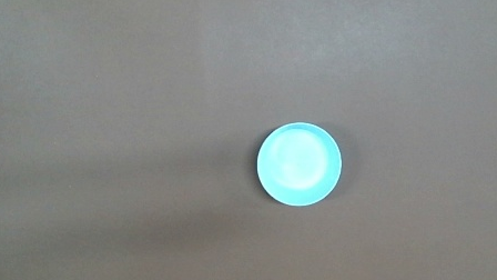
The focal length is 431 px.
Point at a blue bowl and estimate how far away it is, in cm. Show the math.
Pixel: (299, 163)
Edge pixels: (256, 164), (342, 164)
Apparent span = 342 - 256 = 86 px
True span ≈ 12.4 cm
Distance = focal length · true span / apparent span = 431 · 12.4 / 86 = 62.1 cm
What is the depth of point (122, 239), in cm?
65.2
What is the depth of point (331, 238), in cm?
67.1
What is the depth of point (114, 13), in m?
0.60
